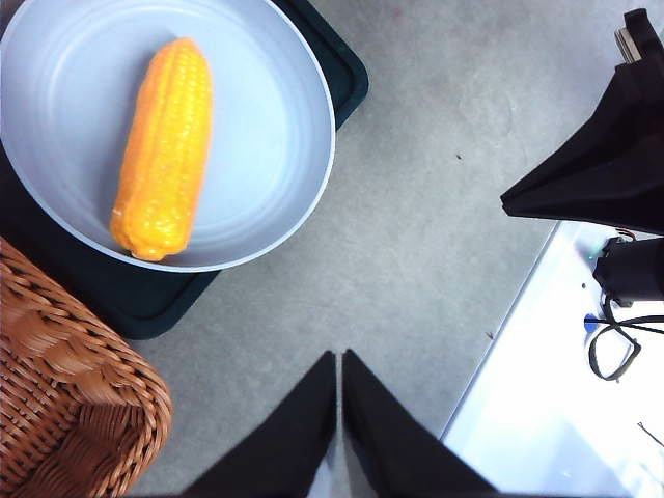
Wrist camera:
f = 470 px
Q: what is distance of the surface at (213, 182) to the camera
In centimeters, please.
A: approx. 33 centimeters
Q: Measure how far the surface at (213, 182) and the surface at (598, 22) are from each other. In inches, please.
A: approx. 19 inches
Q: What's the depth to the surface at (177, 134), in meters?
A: approx. 0.27 meters
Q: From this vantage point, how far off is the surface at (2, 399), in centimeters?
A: approx. 26 centimeters
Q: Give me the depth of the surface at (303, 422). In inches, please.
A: approx. 3 inches
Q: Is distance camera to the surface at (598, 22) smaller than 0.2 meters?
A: no
